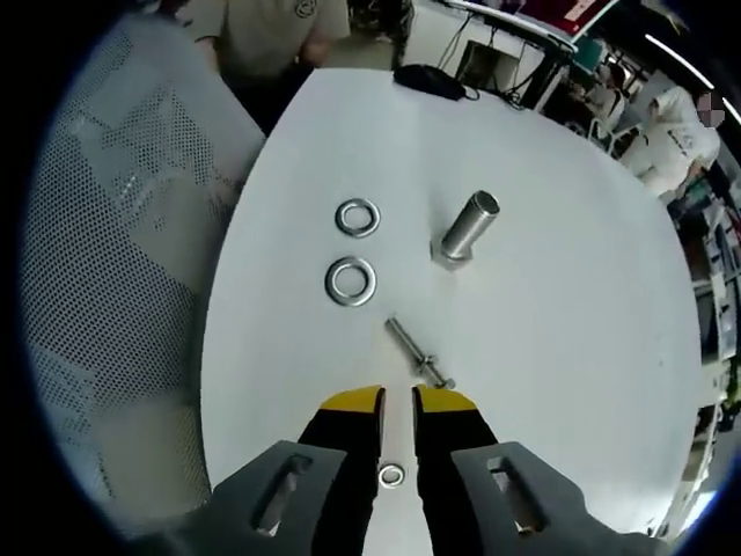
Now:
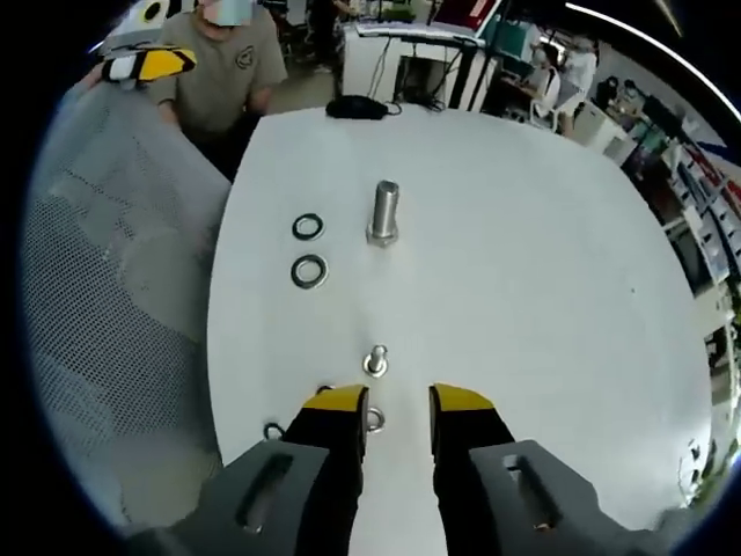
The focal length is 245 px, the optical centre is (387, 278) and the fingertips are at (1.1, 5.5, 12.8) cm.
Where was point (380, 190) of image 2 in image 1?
[473, 204]
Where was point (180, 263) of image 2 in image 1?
[194, 209]
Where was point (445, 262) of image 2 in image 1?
[515, 303]
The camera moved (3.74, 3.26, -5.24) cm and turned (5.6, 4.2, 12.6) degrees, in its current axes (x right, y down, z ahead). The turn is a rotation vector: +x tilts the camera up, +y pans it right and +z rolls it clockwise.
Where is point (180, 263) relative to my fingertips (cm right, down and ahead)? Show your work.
Same point in image 1: (194, 209)
Lens distortion: too large to triangulate
Estimated depth ≈ 19.6 cm
Right of the camera ≈ -22.7 cm
Down from the camera ≈ -1.7 cm
Offset = (right, down, depth) − fingertips = (-22.7, -1.7, 19.6) − (1.1, 5.5, 12.8) = (-23.8, -7.2, 6.8) cm
Is that point where the fingertips would close? no
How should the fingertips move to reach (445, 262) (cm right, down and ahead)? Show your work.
Same point in image 1: (515, 303)
Lens distortion: too large to triangulate
Estimated depth ≈ 24.4 cm
Right of the camera = (x − centre x) × depth / focal length = (445 − 387) × 24.4 / 245 = 5.8 cm
Down from the camera = (y − centre y) × depth / focal length = (262 − 278) × 24.4 / 245 = -1.6 cm
Offset = (right, down, depth) − fingertips = (5.8, -1.6, 24.4) − (1.1, 5.5, 12.8) = (4.7, -7.1, 11.6) cm
Is that point where the fingertips would close? no
